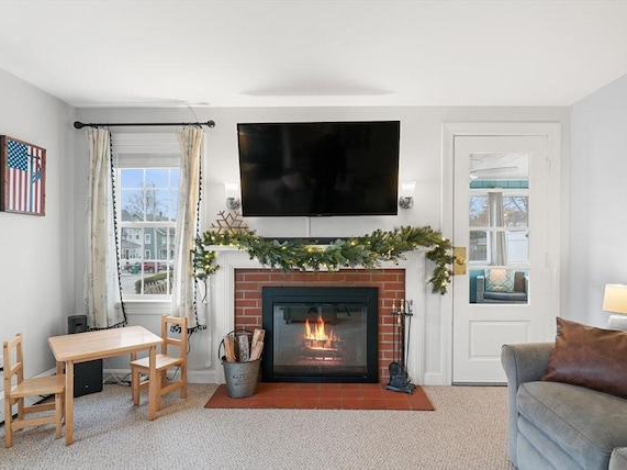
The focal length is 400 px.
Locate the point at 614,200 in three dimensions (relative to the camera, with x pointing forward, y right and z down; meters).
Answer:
(2.90, 2.24, -0.26)

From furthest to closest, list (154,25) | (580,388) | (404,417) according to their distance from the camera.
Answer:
(404,417) → (154,25) → (580,388)

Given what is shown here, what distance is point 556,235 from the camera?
3.46 m

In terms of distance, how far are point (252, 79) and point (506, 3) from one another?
1784 millimetres

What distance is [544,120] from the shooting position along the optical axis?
11.3 ft

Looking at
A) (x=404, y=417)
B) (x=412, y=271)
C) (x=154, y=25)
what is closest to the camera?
(x=154, y=25)

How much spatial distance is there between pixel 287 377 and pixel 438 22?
2.92 metres

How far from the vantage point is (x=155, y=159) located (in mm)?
3681

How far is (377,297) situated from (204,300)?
152 cm

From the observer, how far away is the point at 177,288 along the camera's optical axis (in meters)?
3.47

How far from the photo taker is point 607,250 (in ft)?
9.73

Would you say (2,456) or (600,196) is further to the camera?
(600,196)

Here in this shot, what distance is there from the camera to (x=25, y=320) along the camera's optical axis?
313 centimetres

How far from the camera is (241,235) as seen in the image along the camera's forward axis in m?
3.36

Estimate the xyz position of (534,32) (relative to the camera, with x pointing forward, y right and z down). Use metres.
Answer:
(2.25, 1.27, -1.16)

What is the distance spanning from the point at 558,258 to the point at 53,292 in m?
4.35

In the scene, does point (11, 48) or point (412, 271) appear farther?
point (412, 271)

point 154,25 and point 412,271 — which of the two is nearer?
point 154,25

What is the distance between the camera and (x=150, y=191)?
3738 mm

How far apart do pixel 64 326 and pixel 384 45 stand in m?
3.46

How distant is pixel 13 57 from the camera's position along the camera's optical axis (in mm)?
2739

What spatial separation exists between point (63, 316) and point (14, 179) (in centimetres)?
125

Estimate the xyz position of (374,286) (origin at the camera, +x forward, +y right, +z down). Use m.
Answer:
(3.52, 0.55, 0.45)
